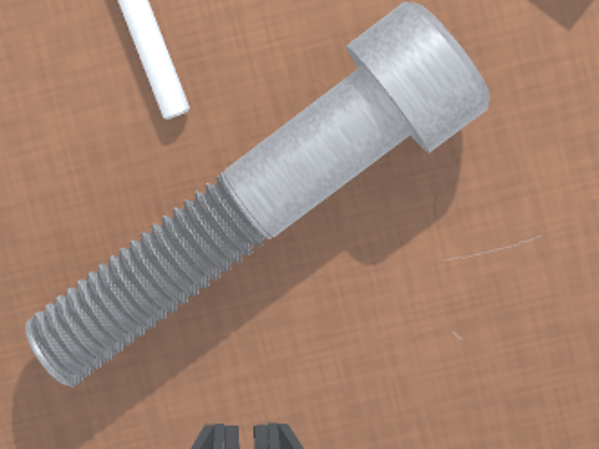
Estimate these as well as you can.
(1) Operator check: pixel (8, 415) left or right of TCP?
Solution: Left.
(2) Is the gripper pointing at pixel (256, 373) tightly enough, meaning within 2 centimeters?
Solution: No.
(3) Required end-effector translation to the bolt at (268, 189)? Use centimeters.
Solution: Right by 0.6 centimeters / up by 1.6 centimeters / forward by 7.0 centimeters.
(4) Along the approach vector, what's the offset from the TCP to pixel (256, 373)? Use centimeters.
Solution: About 8.3 centimeters.
